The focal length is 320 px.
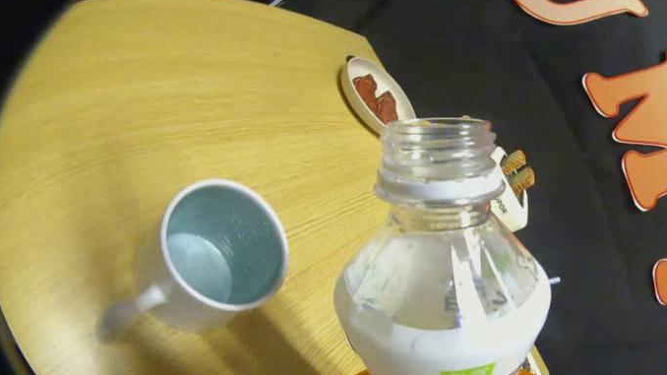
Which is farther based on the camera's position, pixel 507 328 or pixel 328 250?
pixel 328 250

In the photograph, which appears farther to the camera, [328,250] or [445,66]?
[445,66]

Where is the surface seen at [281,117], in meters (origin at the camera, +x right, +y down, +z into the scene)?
(-0.085, -0.122, 0.487)

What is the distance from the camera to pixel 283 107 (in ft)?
1.65

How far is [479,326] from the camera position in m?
0.06

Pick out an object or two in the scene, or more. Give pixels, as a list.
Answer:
- mug [216,257]
- wooden table [103,95]

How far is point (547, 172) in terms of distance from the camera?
584 millimetres

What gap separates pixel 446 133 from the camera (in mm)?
73

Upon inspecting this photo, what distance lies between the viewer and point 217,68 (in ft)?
1.47

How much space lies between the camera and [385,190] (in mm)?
81

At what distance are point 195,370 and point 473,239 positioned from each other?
0.27 metres

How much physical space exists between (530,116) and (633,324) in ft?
2.18

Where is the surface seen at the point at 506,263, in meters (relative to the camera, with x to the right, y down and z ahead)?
(0.043, 0.022, 0.071)

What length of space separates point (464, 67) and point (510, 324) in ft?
2.47

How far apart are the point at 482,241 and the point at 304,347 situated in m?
0.29

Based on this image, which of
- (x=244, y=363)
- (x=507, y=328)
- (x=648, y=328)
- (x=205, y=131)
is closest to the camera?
(x=507, y=328)

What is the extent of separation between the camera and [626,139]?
45.5 cm

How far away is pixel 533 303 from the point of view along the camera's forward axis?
65mm
